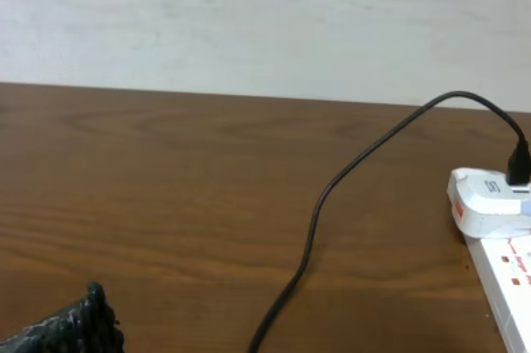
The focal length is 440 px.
Looking through the camera, the white adapter located at 500,212 is about 13 inches away.
From the hand's current position, the white adapter located at 500,212 is to the right.
